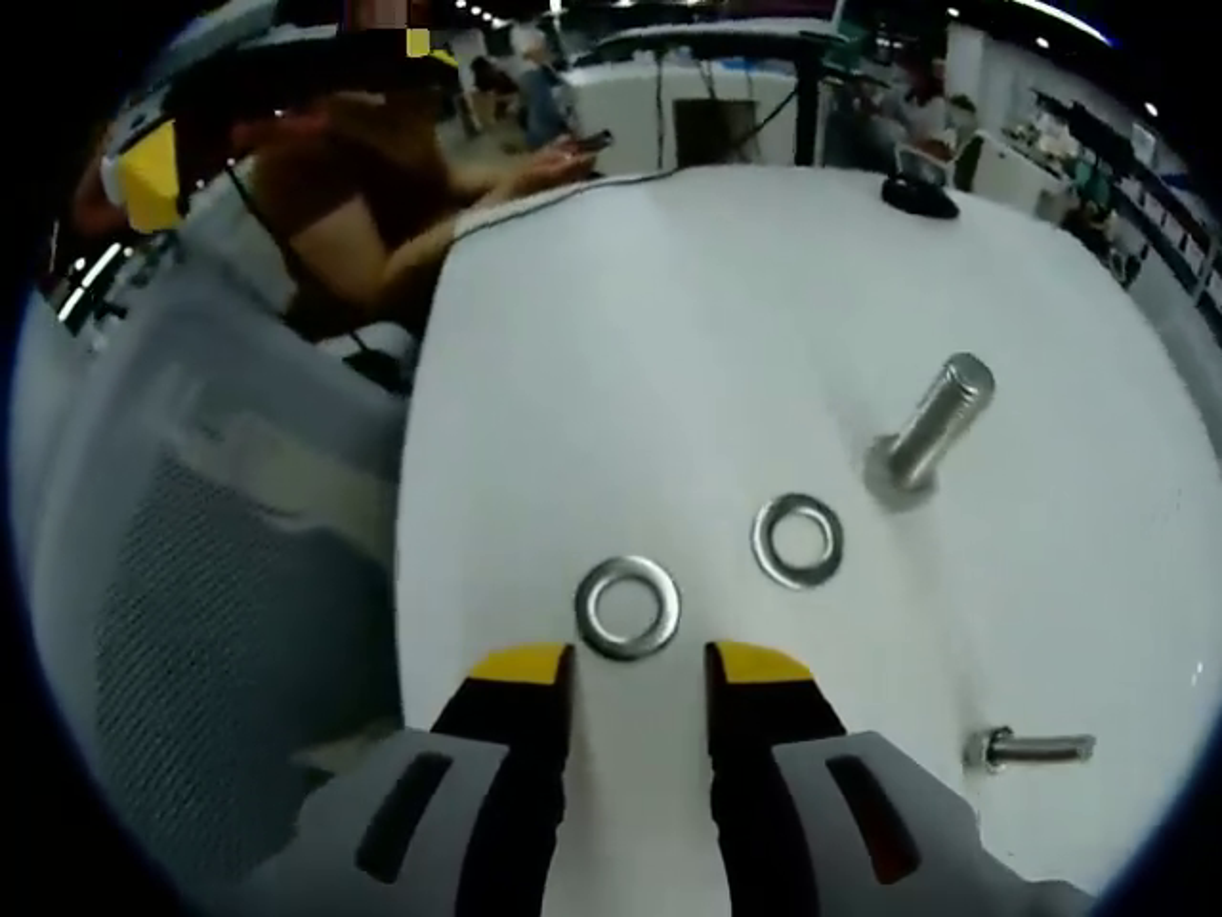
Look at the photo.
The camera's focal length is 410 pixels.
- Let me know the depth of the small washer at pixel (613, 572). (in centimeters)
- 14.1cm.
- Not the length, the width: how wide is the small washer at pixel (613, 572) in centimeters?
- 3.6cm.
